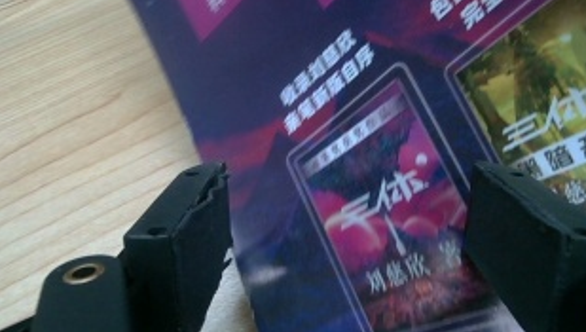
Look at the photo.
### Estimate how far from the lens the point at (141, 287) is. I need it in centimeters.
6.6 centimeters

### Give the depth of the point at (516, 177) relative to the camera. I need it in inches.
3.0 inches

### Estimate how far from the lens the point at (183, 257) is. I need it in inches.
2.7 inches

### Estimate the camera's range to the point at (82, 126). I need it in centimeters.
15.5 centimeters

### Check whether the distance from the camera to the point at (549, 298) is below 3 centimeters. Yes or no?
no

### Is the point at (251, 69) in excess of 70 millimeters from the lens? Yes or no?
yes

